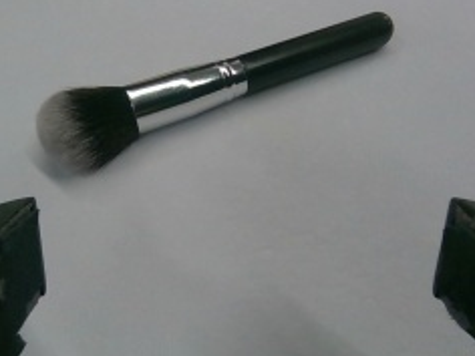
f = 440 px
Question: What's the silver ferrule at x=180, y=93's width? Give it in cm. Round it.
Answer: about 2 cm

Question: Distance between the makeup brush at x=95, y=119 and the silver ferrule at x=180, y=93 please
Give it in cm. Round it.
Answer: about 4 cm

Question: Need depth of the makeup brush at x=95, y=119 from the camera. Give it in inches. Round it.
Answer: about 7 in

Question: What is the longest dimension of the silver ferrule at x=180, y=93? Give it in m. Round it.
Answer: about 0.05 m

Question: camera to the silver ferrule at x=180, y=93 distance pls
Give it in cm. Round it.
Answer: about 18 cm

